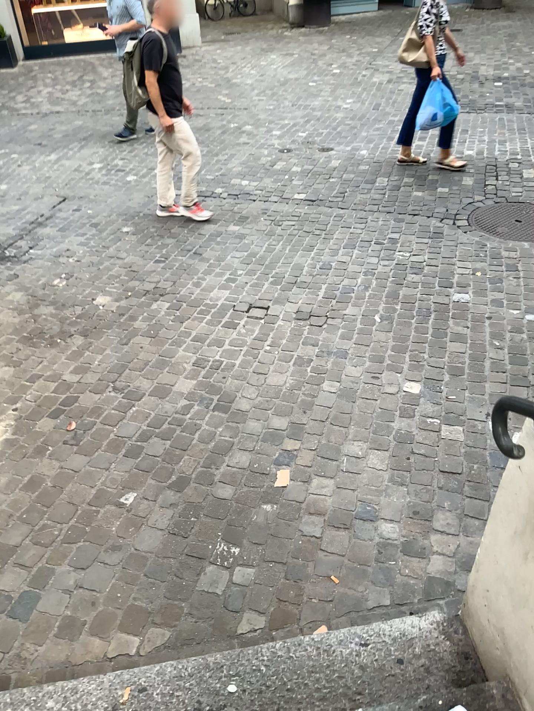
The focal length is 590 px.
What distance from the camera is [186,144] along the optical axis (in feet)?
15.3

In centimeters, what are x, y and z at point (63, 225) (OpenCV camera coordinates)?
(-170, -104, 499)

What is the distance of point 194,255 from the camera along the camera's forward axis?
4.39 meters

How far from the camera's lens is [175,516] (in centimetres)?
237

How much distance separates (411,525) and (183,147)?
351 cm

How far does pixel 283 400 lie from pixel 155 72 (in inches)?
110

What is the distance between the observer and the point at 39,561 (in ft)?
7.26

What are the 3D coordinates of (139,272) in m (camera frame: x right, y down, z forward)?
(-0.90, -0.54, 4.20)

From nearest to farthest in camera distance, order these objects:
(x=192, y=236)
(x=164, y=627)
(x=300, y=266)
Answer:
(x=164, y=627) → (x=300, y=266) → (x=192, y=236)

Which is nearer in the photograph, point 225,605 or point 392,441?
point 225,605

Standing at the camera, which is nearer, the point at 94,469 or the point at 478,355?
the point at 94,469

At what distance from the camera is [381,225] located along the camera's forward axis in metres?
4.73

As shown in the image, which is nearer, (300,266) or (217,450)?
(217,450)

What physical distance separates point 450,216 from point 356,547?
340cm

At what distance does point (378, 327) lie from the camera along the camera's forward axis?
11.4 ft

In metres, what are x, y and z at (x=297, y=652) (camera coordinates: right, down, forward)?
(0.10, 0.92, 1.78)

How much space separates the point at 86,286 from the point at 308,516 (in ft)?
8.11

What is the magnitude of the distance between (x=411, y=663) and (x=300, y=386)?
1.53m

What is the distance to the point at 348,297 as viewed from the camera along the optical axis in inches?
149

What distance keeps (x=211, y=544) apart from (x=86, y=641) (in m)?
0.54

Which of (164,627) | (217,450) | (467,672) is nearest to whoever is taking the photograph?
(467,672)

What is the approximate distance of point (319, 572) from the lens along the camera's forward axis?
213 centimetres

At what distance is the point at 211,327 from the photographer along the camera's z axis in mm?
3551
